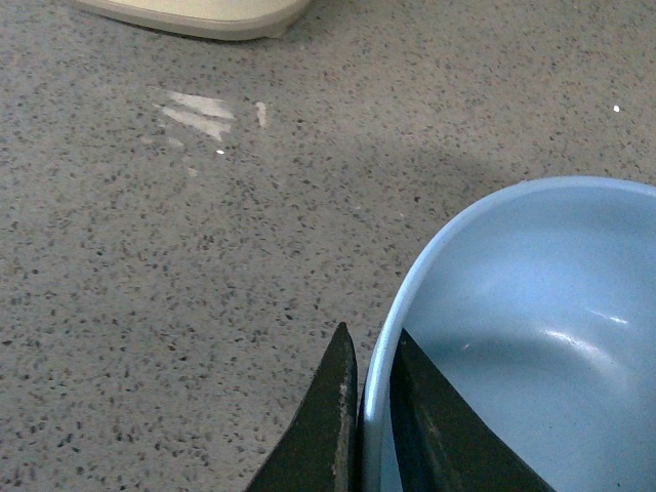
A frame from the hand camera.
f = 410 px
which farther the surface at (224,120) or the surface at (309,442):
the surface at (224,120)
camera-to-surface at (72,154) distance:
18.2 cm
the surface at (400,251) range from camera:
17.3 cm
